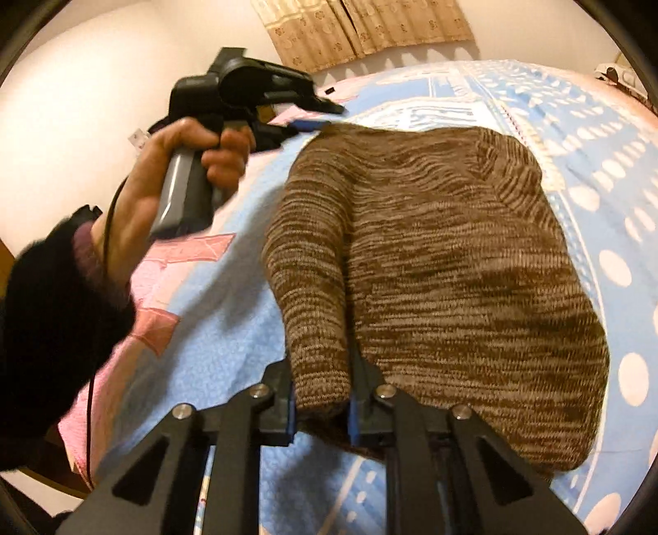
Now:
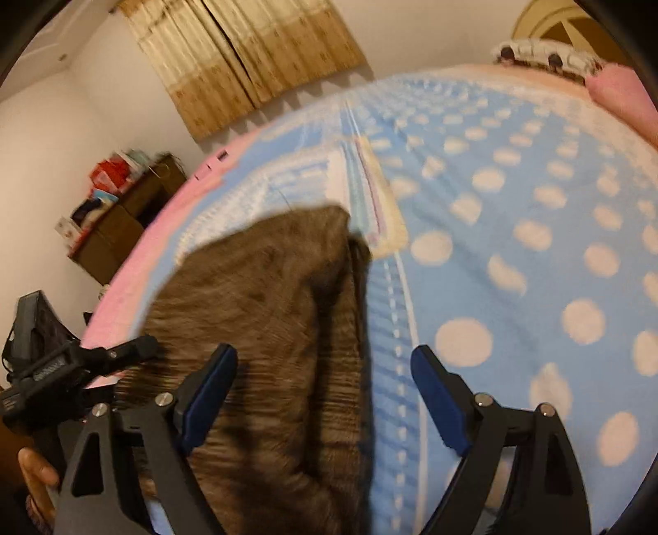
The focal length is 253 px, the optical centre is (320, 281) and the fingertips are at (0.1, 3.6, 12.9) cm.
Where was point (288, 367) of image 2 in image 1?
[543, 226]
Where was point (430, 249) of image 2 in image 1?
[583, 198]
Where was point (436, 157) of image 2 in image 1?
[573, 136]
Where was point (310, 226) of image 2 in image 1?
[504, 143]
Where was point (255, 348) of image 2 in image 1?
[501, 209]
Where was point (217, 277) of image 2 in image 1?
[411, 157]
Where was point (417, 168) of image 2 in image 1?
[558, 139]
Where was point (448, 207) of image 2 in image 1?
[591, 174]
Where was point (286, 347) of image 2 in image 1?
[534, 213]
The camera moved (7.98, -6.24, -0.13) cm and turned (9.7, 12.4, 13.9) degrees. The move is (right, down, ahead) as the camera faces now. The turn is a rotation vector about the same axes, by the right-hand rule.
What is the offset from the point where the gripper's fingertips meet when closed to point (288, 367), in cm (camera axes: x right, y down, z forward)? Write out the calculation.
Same point in image 1: (543, 226)
Lens distortion: too large to triangulate
Depth by eye ≈ 11.2 cm
Right of the camera ≈ -1.5 cm
Down from the camera ≈ 4.0 cm
From the fingertips = (right, down, depth) − fingertips = (-1.5, 4.0, 11.2) − (0.1, 3.6, 12.9) = (-1.6, 0.4, -1.7) cm
Between the fingers? yes
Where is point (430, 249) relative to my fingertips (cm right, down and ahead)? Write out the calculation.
Same point in image 1: (583, 198)
Lens distortion: too large to triangulate
Depth by eye ≈ 14.7 cm
Right of the camera ≈ 6.9 cm
Down from the camera ≈ -2.0 cm
From the fingertips = (right, down, depth) − fingertips = (6.9, -2.0, 14.7) − (0.1, 3.6, 12.9) = (6.8, -5.6, 1.8) cm
Between the fingers? no
